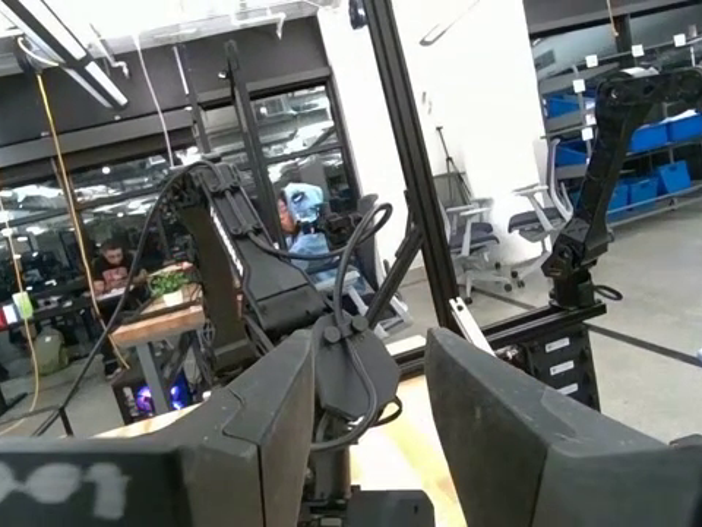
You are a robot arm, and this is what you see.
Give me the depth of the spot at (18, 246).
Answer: 4.08 m
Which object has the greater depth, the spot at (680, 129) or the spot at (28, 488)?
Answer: The spot at (680, 129)
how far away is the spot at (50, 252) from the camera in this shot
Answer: 4.12 m
